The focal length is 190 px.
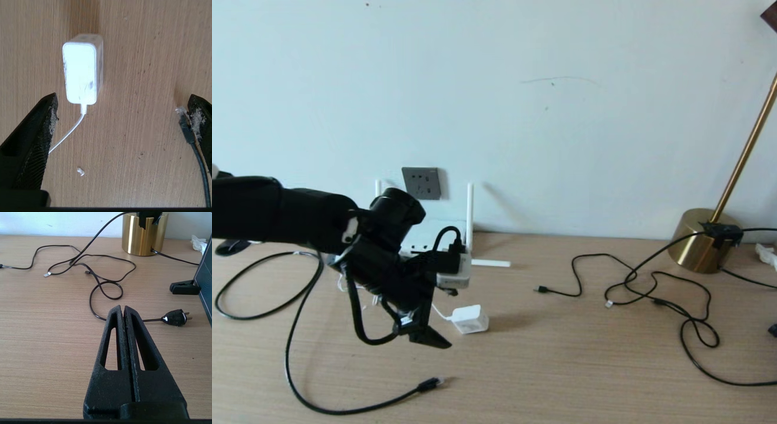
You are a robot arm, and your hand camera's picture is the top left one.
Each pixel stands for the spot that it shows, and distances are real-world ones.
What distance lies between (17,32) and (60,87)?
0.091 metres

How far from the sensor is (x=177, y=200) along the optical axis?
0.248 m

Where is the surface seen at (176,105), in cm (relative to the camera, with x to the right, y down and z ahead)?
(8.6, 0.0, 23.1)

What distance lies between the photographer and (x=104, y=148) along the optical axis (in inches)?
9.98

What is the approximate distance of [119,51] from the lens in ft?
0.763

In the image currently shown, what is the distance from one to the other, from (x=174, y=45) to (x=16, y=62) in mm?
202

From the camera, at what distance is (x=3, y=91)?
0.870 feet

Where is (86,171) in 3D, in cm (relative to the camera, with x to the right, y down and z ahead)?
(-2.7, 9.0, 26.2)

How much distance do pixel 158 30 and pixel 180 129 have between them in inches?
4.76

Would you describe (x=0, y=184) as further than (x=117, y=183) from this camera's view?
No

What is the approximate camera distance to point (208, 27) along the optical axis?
0.213 meters

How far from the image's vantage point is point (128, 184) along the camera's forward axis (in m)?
0.256

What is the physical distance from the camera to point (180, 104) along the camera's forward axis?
23.1 cm

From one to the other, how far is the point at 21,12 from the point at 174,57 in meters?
0.199

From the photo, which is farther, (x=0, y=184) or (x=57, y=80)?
(x=57, y=80)

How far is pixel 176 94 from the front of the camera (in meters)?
0.230

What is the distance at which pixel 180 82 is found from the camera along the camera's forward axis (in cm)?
22.6

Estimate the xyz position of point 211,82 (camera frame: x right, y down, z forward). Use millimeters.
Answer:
(123, -27, 221)

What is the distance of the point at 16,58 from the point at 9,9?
0.062 metres

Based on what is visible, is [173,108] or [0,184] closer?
[0,184]

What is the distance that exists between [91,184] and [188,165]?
0.131 meters
